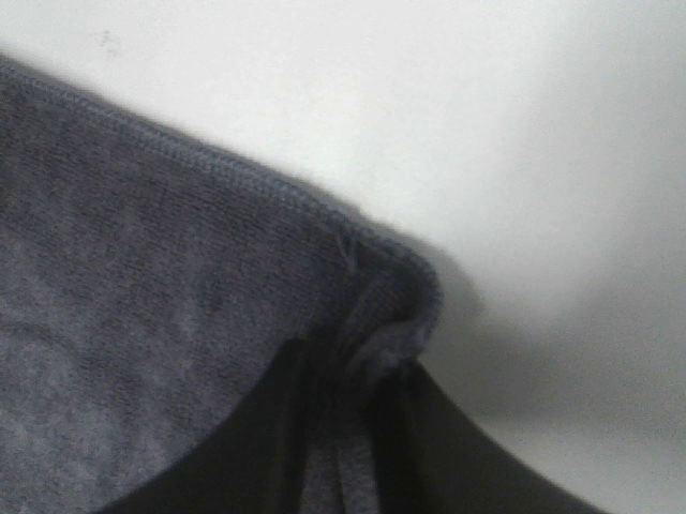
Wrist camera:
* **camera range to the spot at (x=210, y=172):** 13.0 centimetres
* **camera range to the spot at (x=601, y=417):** 12.1 centimetres
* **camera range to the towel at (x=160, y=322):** 14.3 centimetres
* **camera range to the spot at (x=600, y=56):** 10.7 centimetres
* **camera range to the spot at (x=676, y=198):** 10.8 centimetres
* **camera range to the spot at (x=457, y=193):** 12.1 centimetres
